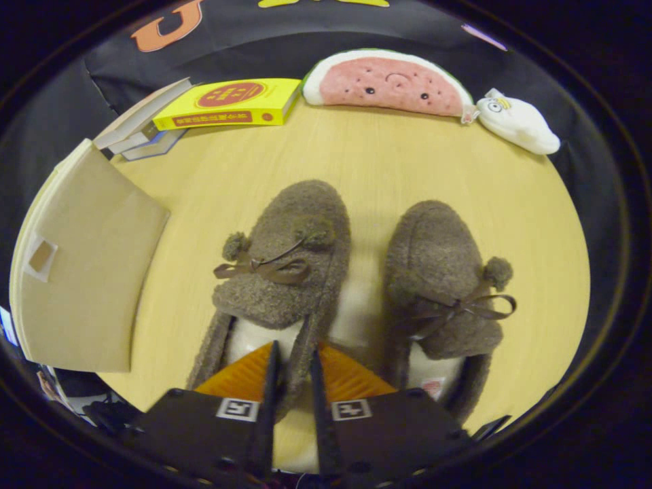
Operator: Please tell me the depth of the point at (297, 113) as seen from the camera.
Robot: 0.336m
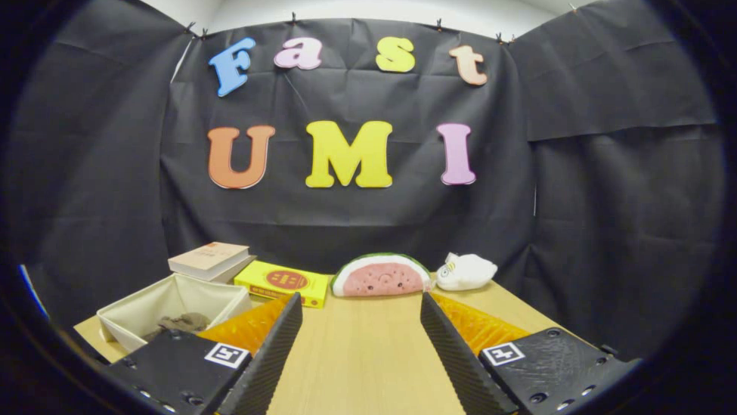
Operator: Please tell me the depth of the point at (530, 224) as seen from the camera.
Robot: 1.023m
